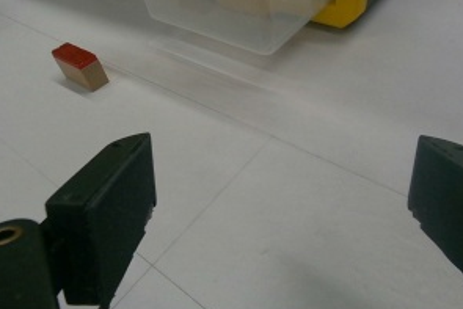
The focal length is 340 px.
The block at pixel (79, 63) width?
[A] 40 millimetres
[B] 82 millimetres
-> A
What distance separates the block at pixel (79, 63) from the camera?
[A] 128 millimetres
[B] 725 millimetres
[C] 228 millimetres
[D] 407 millimetres
-> C
